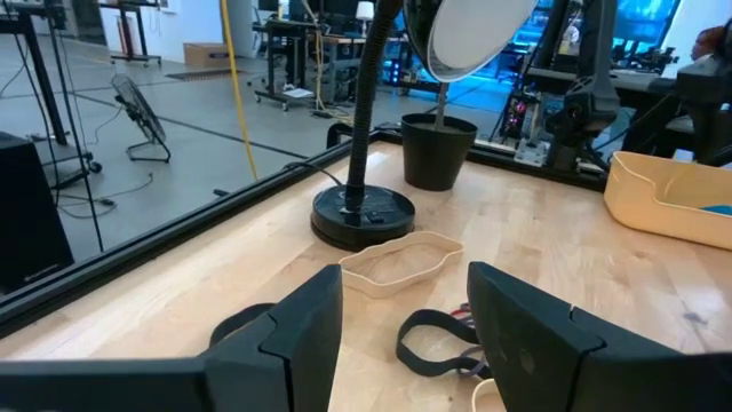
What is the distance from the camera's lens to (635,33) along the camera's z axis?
3129 millimetres

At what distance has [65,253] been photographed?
59.56 inches

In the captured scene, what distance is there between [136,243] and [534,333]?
38.1 centimetres

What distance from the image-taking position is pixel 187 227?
39.4 cm

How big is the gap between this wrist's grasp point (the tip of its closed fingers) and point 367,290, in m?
0.239

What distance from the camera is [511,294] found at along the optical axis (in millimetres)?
82

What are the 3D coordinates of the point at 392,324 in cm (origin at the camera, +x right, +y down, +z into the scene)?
(2.0, 9.7, 31.3)

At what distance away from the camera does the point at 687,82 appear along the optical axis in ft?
1.535

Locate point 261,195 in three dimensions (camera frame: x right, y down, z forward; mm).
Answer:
(-143, -20, 493)

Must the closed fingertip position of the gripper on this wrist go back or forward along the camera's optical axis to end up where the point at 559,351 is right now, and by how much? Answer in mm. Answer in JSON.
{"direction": "back", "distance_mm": 46}

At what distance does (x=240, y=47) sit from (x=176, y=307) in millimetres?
5836

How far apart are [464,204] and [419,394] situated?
34.4 centimetres

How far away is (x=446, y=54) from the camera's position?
0.957ft

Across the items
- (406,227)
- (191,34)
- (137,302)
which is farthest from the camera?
(191,34)

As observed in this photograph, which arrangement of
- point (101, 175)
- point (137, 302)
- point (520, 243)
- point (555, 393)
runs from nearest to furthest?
point (555, 393), point (137, 302), point (520, 243), point (101, 175)

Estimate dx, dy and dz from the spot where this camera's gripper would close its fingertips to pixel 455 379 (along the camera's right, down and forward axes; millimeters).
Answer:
(53, 104, 158)

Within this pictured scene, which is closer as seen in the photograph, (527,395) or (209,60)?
(527,395)

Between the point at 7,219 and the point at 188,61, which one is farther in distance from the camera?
the point at 188,61

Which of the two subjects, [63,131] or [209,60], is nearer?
[63,131]

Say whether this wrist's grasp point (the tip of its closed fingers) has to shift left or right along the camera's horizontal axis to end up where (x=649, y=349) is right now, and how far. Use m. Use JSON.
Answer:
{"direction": "right", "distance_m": 0.034}

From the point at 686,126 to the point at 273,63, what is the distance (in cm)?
439.7

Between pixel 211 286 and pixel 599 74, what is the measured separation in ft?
2.156

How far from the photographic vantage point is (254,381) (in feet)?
0.150

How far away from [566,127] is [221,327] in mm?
631

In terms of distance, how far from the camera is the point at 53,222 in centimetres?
143.9

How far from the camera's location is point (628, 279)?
1.347ft

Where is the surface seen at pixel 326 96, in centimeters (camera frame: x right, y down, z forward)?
(-54.9, -146.1, 478.7)
